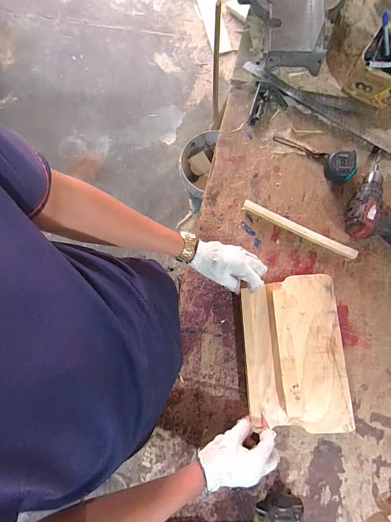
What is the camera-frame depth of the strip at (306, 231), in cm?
60.1
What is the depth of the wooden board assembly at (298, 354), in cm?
54.1
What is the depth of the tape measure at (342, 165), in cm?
61.6
